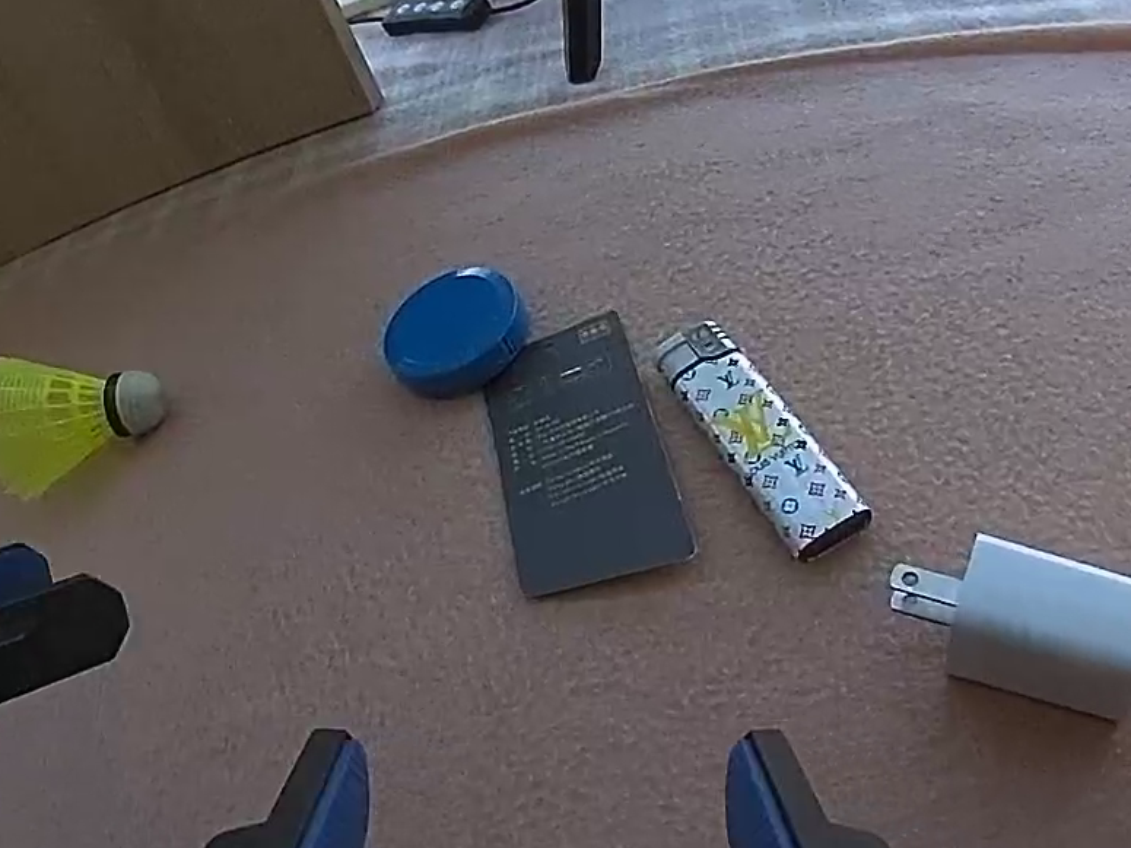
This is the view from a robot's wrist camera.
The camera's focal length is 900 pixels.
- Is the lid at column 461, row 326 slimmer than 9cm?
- Yes.
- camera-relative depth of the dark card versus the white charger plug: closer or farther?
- Farther.
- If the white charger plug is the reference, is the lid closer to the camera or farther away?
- Farther.
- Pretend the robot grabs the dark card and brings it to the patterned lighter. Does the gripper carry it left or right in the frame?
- Right.
